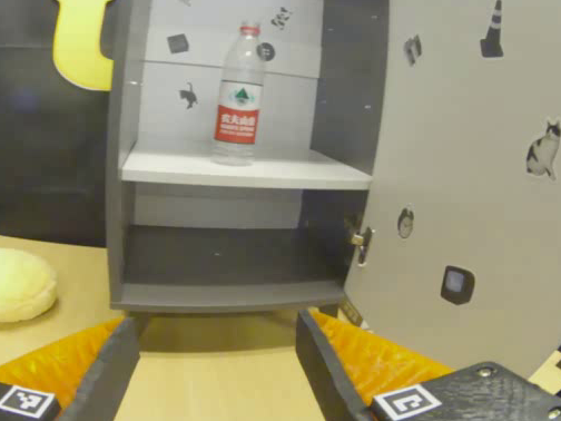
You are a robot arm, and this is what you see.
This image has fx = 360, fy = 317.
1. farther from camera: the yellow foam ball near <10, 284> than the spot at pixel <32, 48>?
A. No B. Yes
A
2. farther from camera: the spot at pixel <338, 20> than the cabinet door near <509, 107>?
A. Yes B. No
A
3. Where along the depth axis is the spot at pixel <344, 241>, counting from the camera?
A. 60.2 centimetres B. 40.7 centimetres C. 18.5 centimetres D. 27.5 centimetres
A
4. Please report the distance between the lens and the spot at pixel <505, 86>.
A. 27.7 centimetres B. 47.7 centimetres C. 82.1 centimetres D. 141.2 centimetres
A
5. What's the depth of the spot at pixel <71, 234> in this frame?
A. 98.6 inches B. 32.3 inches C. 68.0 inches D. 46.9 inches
B
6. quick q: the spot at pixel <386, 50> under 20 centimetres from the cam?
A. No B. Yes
A
